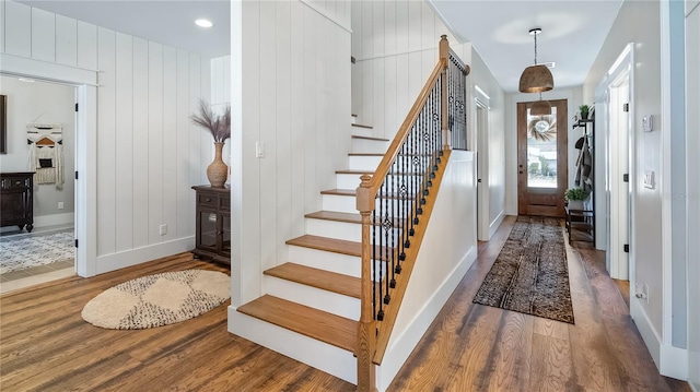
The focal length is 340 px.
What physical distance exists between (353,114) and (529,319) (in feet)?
10.4

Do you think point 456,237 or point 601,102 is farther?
point 601,102

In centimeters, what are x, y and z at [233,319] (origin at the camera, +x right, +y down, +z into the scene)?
(-82, 87, 241)

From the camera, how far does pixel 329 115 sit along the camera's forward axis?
3260 millimetres

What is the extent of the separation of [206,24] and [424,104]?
2606mm

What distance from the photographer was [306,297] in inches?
93.7

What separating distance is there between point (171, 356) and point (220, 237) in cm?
184

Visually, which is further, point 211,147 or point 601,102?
point 211,147

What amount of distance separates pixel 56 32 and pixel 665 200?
5.13 metres

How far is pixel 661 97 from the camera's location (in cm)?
191

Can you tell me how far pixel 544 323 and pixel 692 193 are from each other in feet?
4.32

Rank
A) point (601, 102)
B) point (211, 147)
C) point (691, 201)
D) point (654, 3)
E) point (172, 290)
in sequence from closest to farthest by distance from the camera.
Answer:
point (691, 201) < point (654, 3) < point (172, 290) < point (601, 102) < point (211, 147)

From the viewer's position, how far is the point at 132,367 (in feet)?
6.61

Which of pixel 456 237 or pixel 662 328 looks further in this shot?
pixel 456 237

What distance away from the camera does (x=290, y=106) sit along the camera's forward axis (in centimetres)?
279

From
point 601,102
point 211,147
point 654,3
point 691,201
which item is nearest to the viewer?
point 691,201

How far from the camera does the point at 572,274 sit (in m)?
3.61

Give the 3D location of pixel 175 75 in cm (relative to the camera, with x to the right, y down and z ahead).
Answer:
(-223, -154, 438)

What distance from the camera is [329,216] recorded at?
9.48 feet

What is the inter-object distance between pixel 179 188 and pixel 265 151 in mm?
2552

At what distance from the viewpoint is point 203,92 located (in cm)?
473

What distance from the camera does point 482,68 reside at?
4.99 meters

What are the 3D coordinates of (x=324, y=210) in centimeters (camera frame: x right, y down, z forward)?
(-24, 13, 321)
